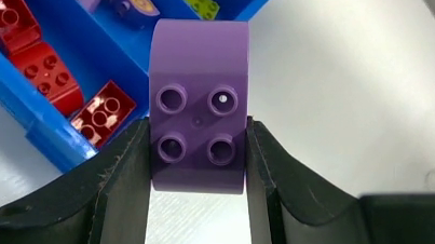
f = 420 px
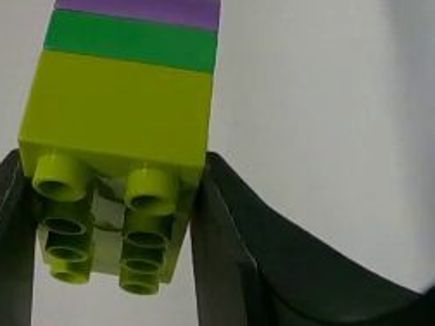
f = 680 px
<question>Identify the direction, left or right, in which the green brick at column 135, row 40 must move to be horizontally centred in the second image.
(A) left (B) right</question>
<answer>B</answer>
